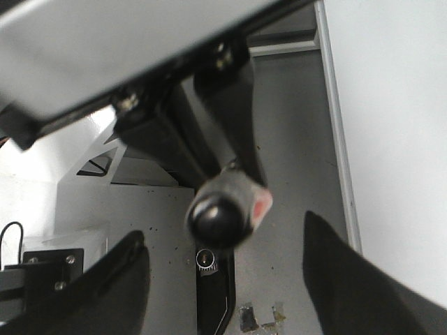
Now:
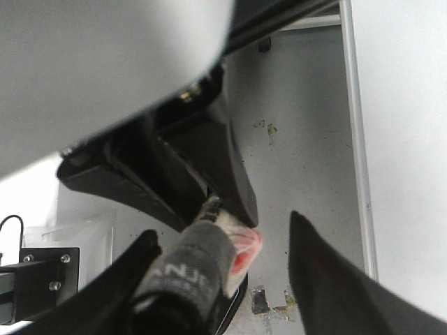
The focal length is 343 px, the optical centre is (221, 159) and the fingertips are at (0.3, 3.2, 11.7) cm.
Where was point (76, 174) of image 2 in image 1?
[133, 128]
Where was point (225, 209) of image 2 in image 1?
[243, 170]
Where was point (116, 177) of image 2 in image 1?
[162, 134]
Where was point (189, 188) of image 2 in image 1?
[210, 157]
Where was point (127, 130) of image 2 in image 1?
[173, 92]
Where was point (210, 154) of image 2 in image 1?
[237, 117]
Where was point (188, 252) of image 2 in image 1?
[228, 181]
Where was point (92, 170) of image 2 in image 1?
[146, 126]
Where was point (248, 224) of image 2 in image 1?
[261, 183]
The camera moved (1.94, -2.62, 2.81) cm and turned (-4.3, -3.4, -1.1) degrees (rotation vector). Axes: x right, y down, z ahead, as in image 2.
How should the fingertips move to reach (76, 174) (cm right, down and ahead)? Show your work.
Match in image 1: (133, 128)
Lens distortion: small
Corrected for the turn = (133, 128) rotated by (4.3, 3.4, 1.1) degrees = (155, 101)
Parallax in x = 155 - 76 = 79 px
Pixels from centre = 155 - 221 = -66 px
Depth = (focal length * move right - pixels from centre * move ahead) / parallax = (343 * 1.94 - (-66) * 2.81) / 79 = (665.42 - (-185.46)) / 79 = 850.88 / 79 = 10.8 cm
Right of the camera = (x - centre x) * depth / focal length = (76 - 221) * 10.8 / 343 = -4.6 cm
Down from the camera = (y - centre y) * depth / focal length = (174 - 159) * 10.8 / 343 = 0.5 cm
From the fingertips = (right, down, depth) - fingertips = (-4.6, 0.5, 10.8) - (0.3, 3.2, 11.7) = (-4.9, -2.7, -0.9) cm
Is that point where the fingertips would close? no
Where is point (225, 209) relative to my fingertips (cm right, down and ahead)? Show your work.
Match in image 1: (243, 170)
Lens distortion: small
Corrected for the turn = (243, 170) rotated by (4.3, 3.4, 1.1) degrees = (264, 145)
Parallax in y = 145 - 209 = -64 px
Pixels from centre = 145 - 159 = -14 px
Depth = (focal length * move down - pixels from centre * move ahead) / parallax = (343 * (-2.62) - (-14) * 2.81) / (-64) = (-898.66 - (-39.34)) / (-64) = -859.32 / (-64) = 13.4 cm
Right of the camera = (x - centre x) * depth / focal length = (225 - 221) * 13.4 / 343 = 0.2 cm
Down from the camera = (y - centre y) * depth / focal length = (209 - 159) * 13.4 / 343 = 2.0 cm
From the fingertips = (right, down, depth) - fingertips = (0.2, 2.0, 13.4) - (0.3, 3.2, 11.7) = (-0.1, -1.2, 1.7) cm
Is that point where the fingertips would close? no
